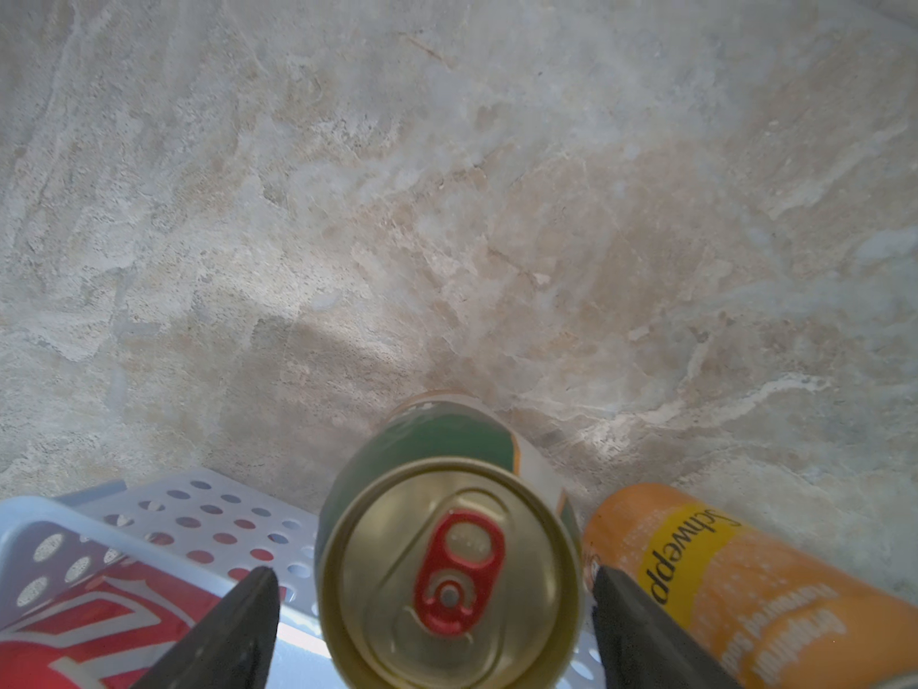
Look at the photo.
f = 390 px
From the viewpoint of this photo, the basket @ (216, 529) is 14.3 centimetres away.
Lining up the fingers on the green can @ (449, 582) means moving them 0.3 centimetres to the right and 1.5 centimetres up.
The side-to-side move that centers the gripper on the orange can @ (797, 627) is 8.6 centimetres to the right.
In the eye-in-hand camera, the up/down gap between the gripper's aim and the orange can @ (797, 627) is 0.5 centimetres down.
For alignment with the basket, the direction of travel is left.
